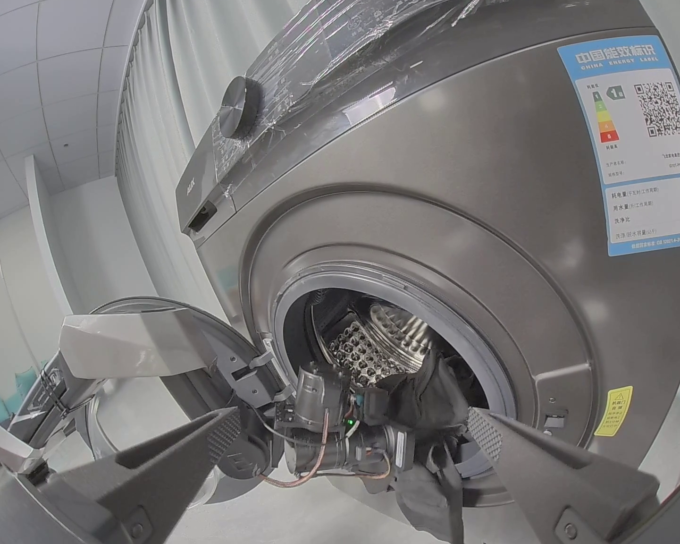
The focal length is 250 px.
How far does the point at (534, 163) lie from the point of view of this shot?
A) 17.2 cm
B) 29.9 cm
C) 9.9 cm
D) 51.9 cm
Answer:
C
How far does the point at (372, 360) lie from the point of view of this shot?
A) 58.1 cm
B) 35.0 cm
C) 12.7 cm
D) 21.0 cm
Answer:
A
How far does the point at (482, 377) lie from the point of view of this shot?
A) 10.1 cm
B) 16.5 cm
Answer:
B
How far does the point at (255, 316) lie from the point of view of this shot?
A) 20.2 cm
B) 37.8 cm
Answer:
B
